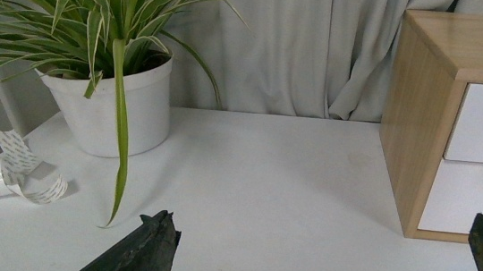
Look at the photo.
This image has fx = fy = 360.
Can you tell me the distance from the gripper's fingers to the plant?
Approx. 39.9 cm.
